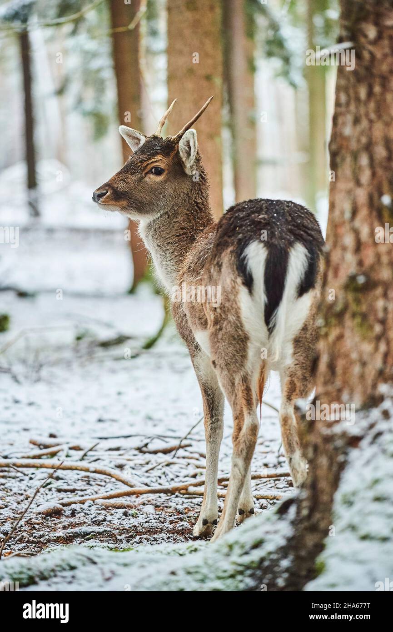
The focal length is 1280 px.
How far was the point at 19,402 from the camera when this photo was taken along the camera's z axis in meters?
14.6

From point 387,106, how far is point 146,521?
4.25m

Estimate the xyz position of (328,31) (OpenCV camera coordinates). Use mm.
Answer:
(3604, -7773, 34969)

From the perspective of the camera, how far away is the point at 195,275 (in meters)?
8.14

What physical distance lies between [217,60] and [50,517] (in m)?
8.67

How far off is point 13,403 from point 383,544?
33.0 feet

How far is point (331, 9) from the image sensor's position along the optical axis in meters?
35.6

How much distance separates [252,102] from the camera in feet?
107

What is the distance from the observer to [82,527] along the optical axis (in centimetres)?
850

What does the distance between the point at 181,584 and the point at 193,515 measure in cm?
352

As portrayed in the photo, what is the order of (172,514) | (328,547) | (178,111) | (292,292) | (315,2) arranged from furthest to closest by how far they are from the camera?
(315,2) > (178,111) > (172,514) > (292,292) > (328,547)

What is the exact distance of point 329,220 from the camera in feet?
18.5

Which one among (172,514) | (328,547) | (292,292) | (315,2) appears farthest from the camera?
(315,2)

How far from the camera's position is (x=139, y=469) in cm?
1039

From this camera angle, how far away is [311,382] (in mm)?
6680

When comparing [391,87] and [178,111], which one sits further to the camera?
[178,111]

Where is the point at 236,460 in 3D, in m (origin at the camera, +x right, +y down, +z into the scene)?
(0.22, 0.78, 6.87)

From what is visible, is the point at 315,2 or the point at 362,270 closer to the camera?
the point at 362,270

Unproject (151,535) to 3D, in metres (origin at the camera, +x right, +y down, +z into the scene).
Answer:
(-0.29, 1.40, 8.18)

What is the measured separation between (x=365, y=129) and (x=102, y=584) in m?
2.24

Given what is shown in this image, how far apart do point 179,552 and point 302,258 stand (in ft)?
5.43

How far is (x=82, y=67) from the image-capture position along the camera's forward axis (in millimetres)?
37656

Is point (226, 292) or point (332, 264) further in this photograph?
point (226, 292)
